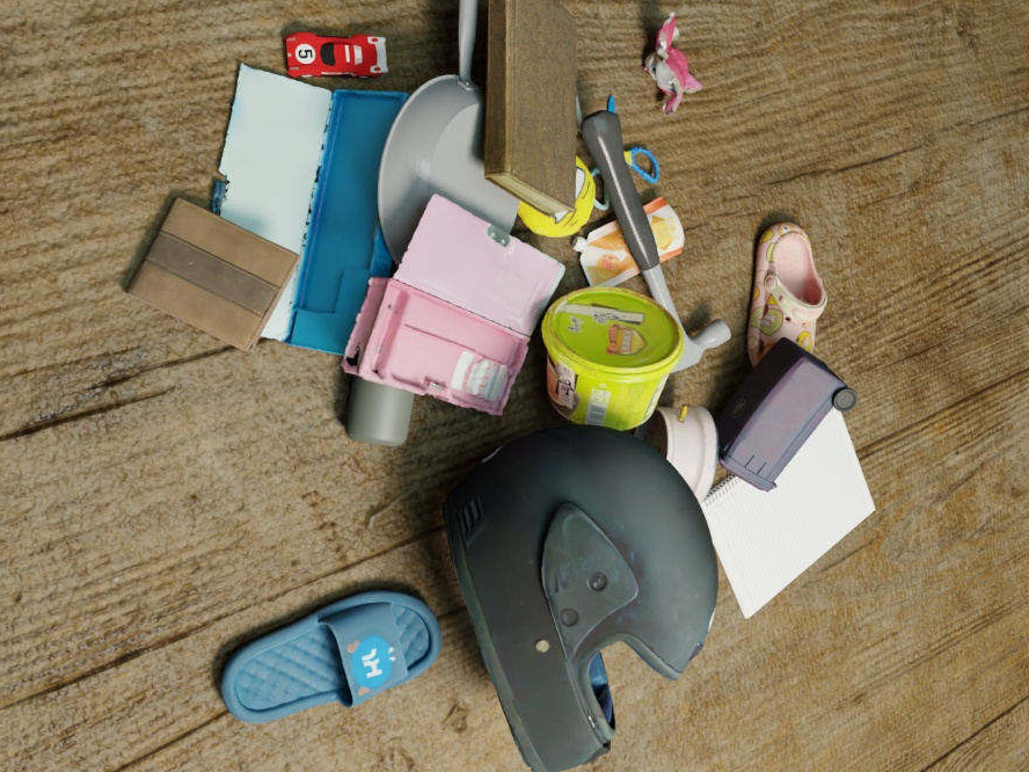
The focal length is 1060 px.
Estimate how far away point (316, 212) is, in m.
0.946
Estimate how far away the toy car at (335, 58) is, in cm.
99.1
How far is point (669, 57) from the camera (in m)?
1.151
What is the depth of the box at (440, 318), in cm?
101.0
